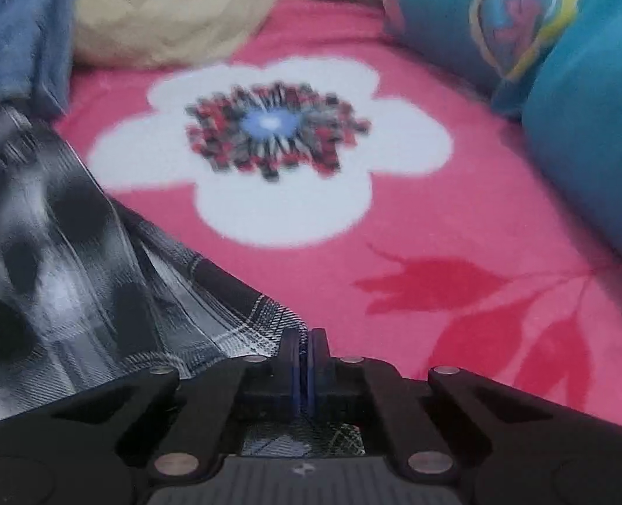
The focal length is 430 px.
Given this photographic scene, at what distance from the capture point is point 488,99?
353 millimetres

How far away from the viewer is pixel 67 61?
0.268 meters

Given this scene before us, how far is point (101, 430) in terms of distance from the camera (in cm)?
6.2

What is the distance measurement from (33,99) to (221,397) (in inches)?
10.38

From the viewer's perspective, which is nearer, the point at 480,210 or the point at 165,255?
the point at 165,255

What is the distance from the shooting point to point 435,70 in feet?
1.271

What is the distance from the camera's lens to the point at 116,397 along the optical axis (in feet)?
0.252

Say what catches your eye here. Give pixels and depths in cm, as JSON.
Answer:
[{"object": "bed", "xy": [425, 243], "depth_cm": 23.1}]

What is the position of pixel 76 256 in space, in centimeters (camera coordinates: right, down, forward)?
(-9.2, 0.2, 15.4)

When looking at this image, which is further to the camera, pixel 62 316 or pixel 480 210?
pixel 480 210

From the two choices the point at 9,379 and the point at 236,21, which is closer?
the point at 9,379

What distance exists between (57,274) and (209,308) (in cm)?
6.2

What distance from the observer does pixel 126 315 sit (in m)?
0.147

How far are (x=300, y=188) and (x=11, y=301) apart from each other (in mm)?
167

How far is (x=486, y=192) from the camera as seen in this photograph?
26.7 cm

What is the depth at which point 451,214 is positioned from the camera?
9.83 inches

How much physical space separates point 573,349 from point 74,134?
1.098ft

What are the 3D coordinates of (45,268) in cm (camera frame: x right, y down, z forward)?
(-10.5, 0.7, 14.9)
